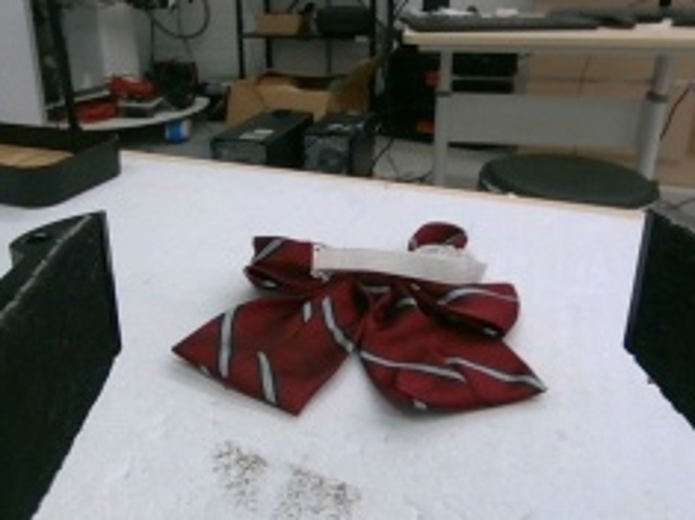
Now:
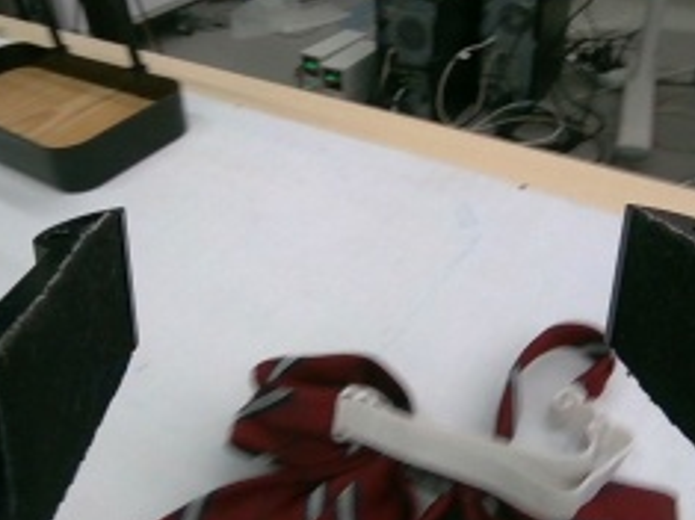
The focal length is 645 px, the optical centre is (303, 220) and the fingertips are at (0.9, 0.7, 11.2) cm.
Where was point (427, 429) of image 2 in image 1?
[371, 252]
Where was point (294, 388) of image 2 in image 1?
[283, 243]
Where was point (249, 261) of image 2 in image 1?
[208, 229]
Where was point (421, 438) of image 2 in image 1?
[369, 258]
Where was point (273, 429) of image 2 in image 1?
[274, 266]
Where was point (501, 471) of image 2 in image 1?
[417, 267]
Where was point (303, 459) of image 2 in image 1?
[295, 284]
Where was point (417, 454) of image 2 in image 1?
[368, 266]
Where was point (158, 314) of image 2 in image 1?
[149, 258]
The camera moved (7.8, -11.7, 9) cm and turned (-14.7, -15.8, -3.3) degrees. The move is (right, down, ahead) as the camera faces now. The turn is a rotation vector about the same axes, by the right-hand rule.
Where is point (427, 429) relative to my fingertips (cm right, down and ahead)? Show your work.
Match in image 1: (371, 252)
Lens distortion: small
Without the rotation = (371, 252) rotated by (14.7, 15.8, 3.3) degrees = (568, 90)
Disparity in y = 90 - 429 = -339 px
Pixels from centre = 90 - 220 = -130 px
Depth = (focal length · move down - pixels from centre · move ahead) / disparity = (645 · (-11.7) - (-130) · 9) / (-339) = (-7546.5 - (-1170)) / (-339) = -6376.5 / (-339) = 18.8 cm
Right of the camera = (x - centre x) · depth / focal length = (427 - 303) · 18.8 / 645 = 3.6 cm
Down from the camera = (y - centre y) · depth / focal length = (429 - 220) · 18.8 / 645 = 6.1 cm
Offset = (right, down, depth) - fingertips = (3.6, 6.1, 18.8) - (0.9, 0.7, 11.2) = (2.7, 5.4, 7.6) cm
Is that point where the fingertips would close? no
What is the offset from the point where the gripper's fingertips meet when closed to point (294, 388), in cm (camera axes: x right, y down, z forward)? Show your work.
Match in image 1: (283, 243)
Lens distortion: small
Without the rotation = (283, 243) rotated by (14.7, 15.8, 3.3) degrees = (470, 76)
Disparity in y = 76 - 388 = -312 px
Pixels from centre = 76 - 220 = -144 px
Depth = (focal length · move down - pixels from centre · move ahead) / disparity = (645 · (-11.7) - (-144) · 9) / (-312) = (-7546.5 - (-1296)) / (-312) = -6250.5 / (-312) = 20.0 cm
Right of the camera = (x - centre x) · depth / focal length = (294 - 303) · 20.0 / 645 = -0.3 cm
Down from the camera = (y - centre y) · depth / focal length = (388 - 220) · 20.0 / 645 = 5.2 cm
Offset = (right, down, depth) - fingertips = (-0.3, 5.2, 20.0) - (0.9, 0.7, 11.2) = (-1.2, 4.5, 8.8) cm
Is that point where the fingertips would close? no
